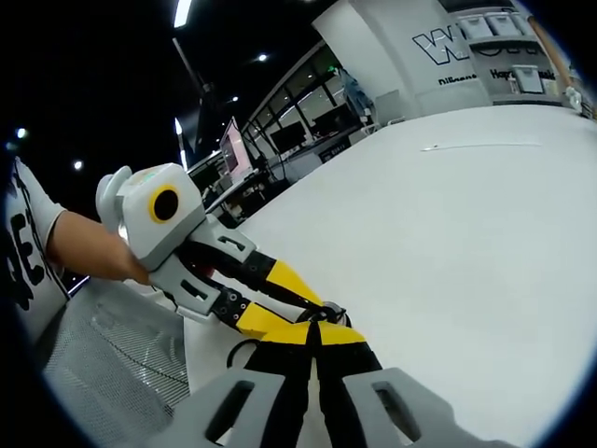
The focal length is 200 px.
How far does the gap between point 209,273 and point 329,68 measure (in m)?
3.555

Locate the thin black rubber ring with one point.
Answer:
(329,311)

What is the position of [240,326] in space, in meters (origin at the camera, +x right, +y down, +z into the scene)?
(-0.047, 0.067, 0.120)

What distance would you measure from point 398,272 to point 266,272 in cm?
11.4

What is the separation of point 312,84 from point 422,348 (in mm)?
3833

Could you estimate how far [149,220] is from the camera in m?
0.106

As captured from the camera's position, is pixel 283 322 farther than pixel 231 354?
No

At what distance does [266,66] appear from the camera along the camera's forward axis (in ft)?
8.658

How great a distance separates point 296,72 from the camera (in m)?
2.794

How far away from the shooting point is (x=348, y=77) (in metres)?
1.725

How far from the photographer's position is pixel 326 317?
138mm

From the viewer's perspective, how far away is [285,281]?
0.492 feet

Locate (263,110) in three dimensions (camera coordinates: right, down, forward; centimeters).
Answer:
(-98.7, -266.6, 378.9)

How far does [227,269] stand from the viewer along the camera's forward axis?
0.163 meters

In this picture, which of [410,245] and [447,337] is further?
[410,245]

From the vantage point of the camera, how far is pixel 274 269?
0.155 m

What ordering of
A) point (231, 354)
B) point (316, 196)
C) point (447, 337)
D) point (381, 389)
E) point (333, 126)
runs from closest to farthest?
point (381, 389) < point (447, 337) < point (231, 354) < point (316, 196) < point (333, 126)

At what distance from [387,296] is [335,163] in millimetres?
619
